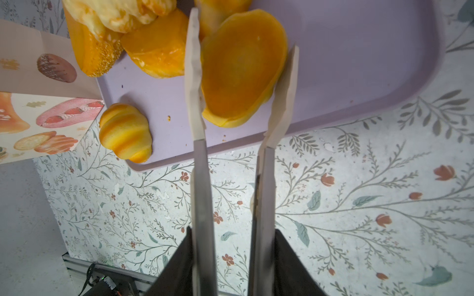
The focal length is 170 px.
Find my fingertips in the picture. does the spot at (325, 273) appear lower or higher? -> The spot at (325, 273) is lower in the picture.
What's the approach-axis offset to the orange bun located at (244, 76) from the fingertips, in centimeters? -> 7.6 cm from the fingertips.
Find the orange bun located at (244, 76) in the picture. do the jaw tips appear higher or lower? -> The jaw tips are lower in the picture.
